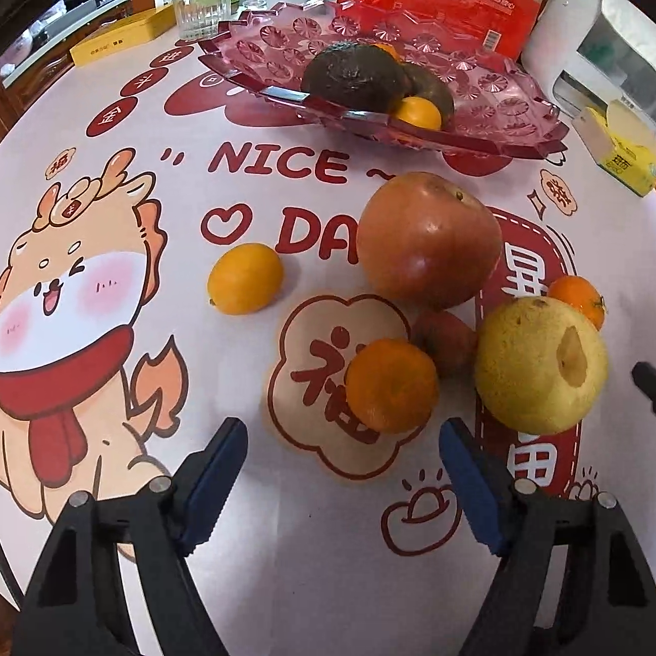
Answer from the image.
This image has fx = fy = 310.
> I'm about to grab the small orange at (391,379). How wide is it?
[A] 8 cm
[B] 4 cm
[B] 4 cm
